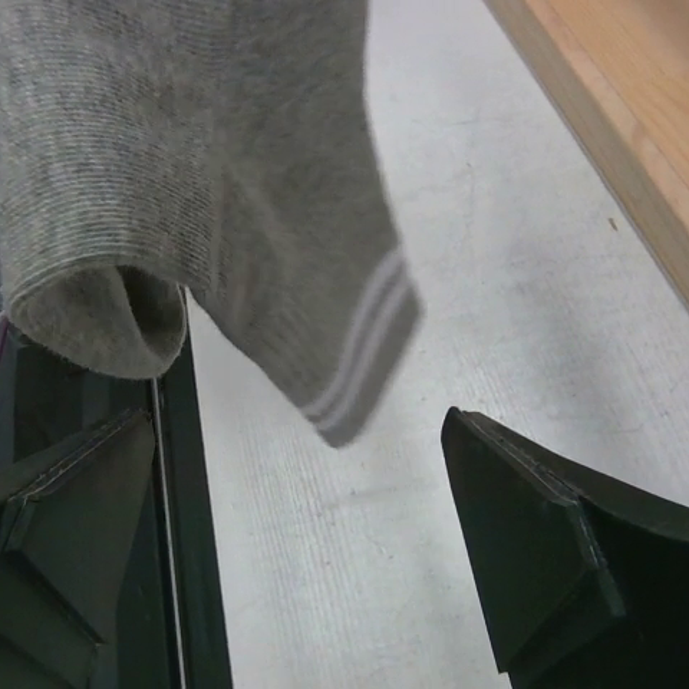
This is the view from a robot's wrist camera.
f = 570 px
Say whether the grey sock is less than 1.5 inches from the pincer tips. No.
